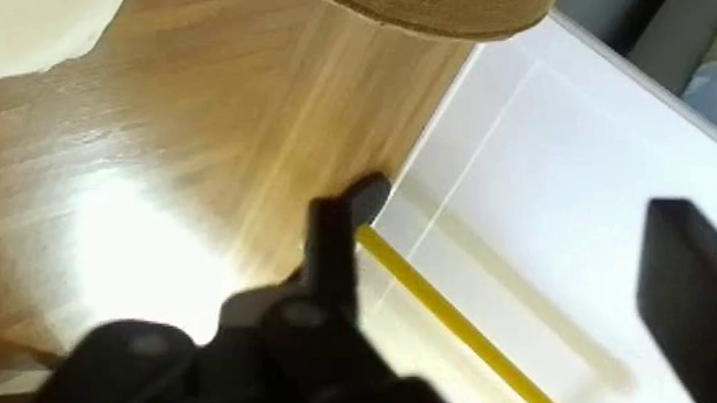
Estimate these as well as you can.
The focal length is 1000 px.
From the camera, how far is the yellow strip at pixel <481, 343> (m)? I'd estimate 2.471 metres.
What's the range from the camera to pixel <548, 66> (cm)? Estimated at 208.4 centimetres.
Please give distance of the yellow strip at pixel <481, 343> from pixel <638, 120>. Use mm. I'd say 759 millimetres.
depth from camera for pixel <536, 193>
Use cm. 222.5 centimetres, roughly.
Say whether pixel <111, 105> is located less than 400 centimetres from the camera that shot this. Yep.
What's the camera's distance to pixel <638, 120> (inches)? Around 76.9 inches.
